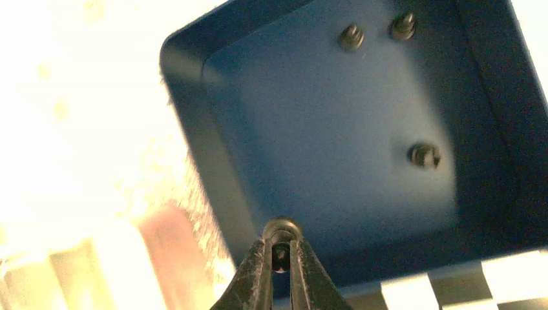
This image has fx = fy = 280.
Question: Depth of pixel (475, 193) from the viewer (millimeters)?
Answer: 188 millimetres.

Question: By how much does the camera's distance to pixel (74, 267) exceed its distance to pixel (424, 272) (millimeters)?
Answer: 142 millimetres.

Question: Does pixel (489, 157) fall at a range of less than 390 millimetres from the camera? (yes/no)
Answer: Yes.

Question: does pixel (497, 232) sit further than 300 millimetres away from the lens
(yes/no)
Answer: No.

Question: Guess how far pixel (198, 28) is from the lens. Report lengths in millimeters.
Answer: 191 millimetres.

Question: How far is pixel (519, 124) from me, looking through this camera (millimeters)?
Answer: 158 millimetres.

